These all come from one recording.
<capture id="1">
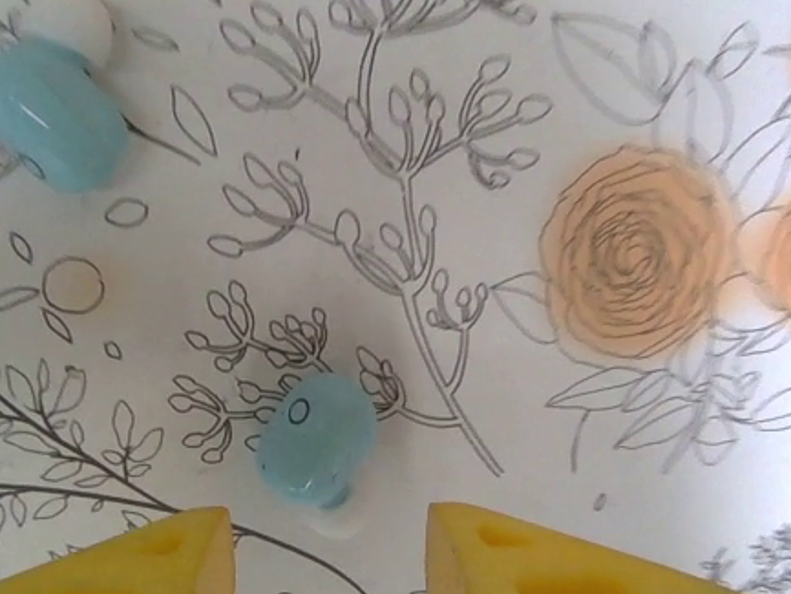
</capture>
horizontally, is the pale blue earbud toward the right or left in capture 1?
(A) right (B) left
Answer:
(B)
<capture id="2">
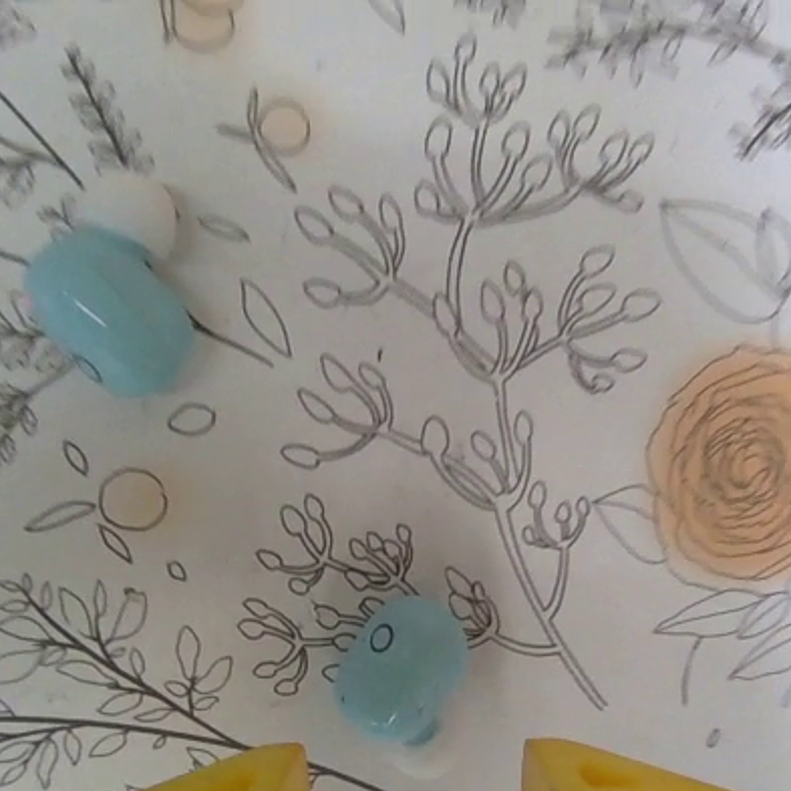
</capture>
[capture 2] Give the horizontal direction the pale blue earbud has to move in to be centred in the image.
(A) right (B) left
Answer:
(A)
